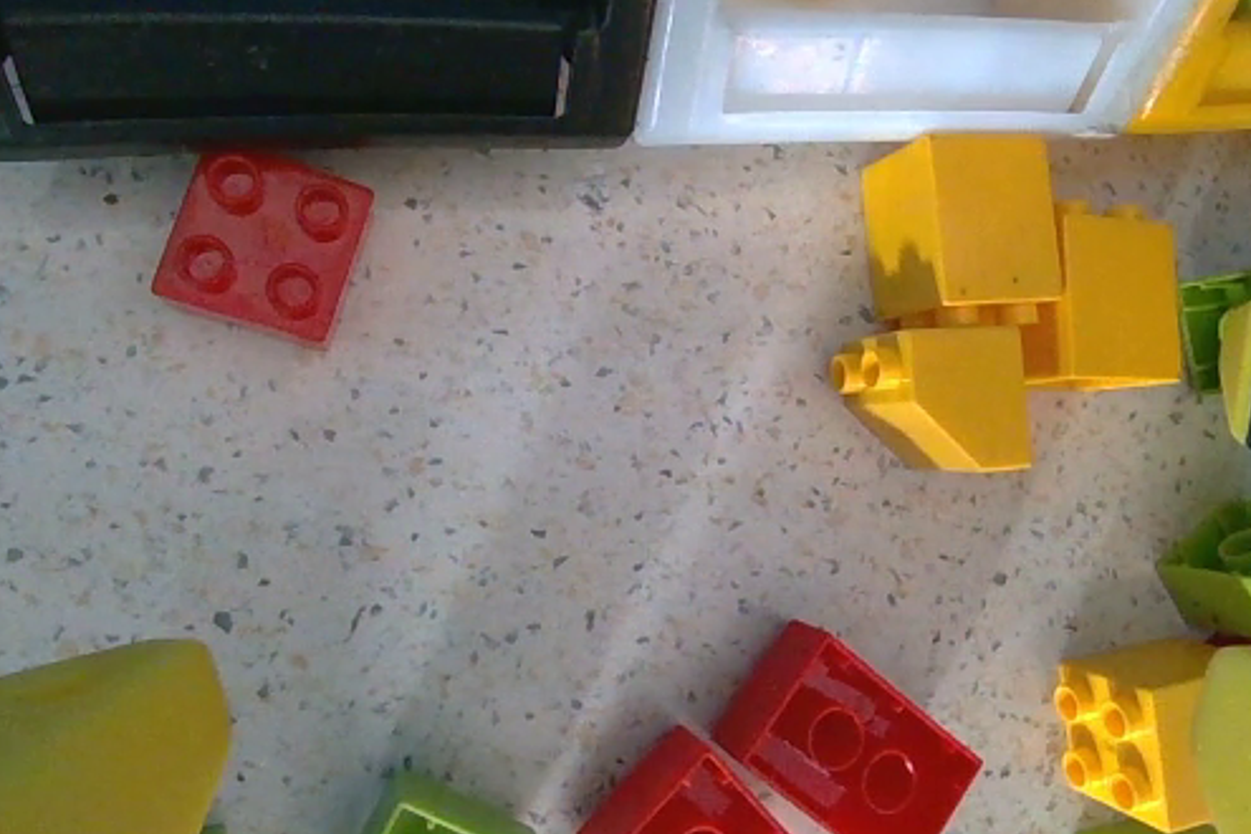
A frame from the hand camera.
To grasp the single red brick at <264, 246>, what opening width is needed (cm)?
3.2 centimeters wide.
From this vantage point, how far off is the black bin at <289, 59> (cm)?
Roughly 16.8 centimeters from the viewpoint.
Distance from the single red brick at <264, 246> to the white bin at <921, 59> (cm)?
Just about 13.6 centimeters.
